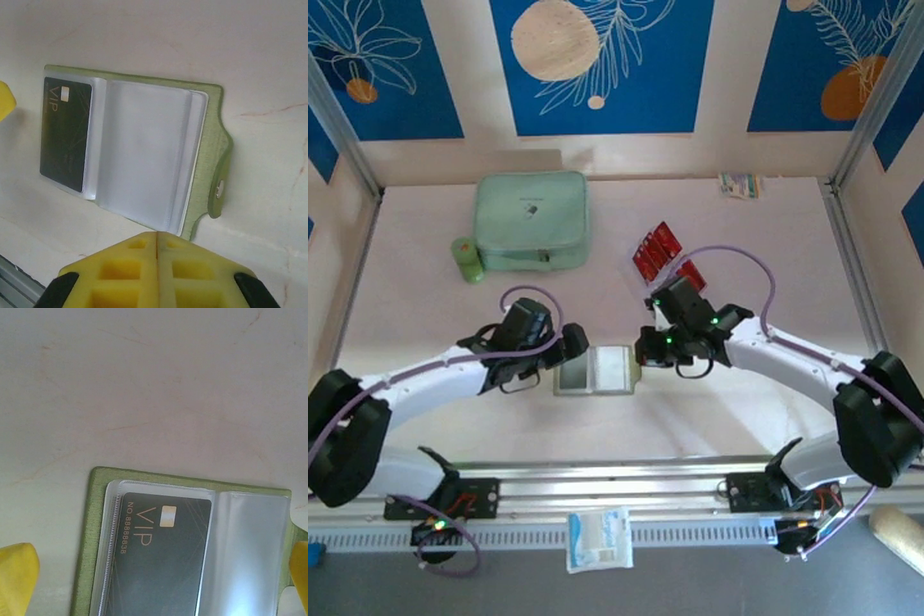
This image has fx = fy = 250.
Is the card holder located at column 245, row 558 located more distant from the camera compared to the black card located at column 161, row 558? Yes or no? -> yes
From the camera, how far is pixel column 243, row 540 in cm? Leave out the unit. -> 17.0
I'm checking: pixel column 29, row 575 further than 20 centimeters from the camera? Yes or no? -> no
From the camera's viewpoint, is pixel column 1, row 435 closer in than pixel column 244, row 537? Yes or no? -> yes
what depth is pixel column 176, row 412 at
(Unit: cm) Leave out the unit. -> 14.5
